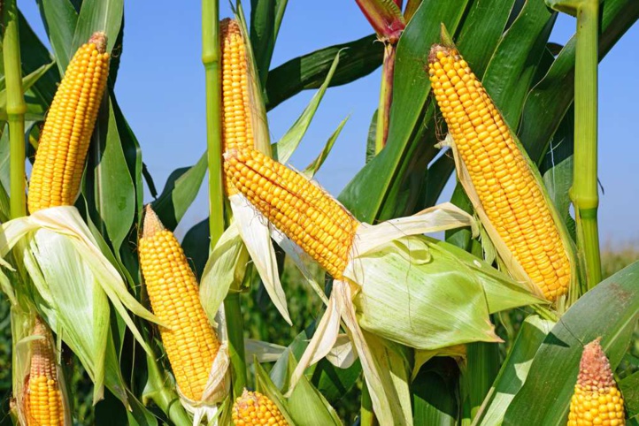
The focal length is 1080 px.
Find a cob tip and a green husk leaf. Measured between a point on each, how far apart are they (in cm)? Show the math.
Cob tip: pixel (595, 367), depth ≈ 67.4 cm
Green husk leaf: pixel (420, 297), depth ≈ 72.0 cm
Difference in the image plane ≈ 11.2 cm
Depth difference = 72.0 - 67.4 = 4.6 cm
Straight-line distance = sqrt(difference in the image plane^2 + depth difference^2) = sqrt(11.2^2 + 4.6^2) = 12.1 cm
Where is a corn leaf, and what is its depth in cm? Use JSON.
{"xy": [320, 65], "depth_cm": 99.3}
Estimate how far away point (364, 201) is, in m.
0.834
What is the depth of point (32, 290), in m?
0.908
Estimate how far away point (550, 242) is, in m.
0.733
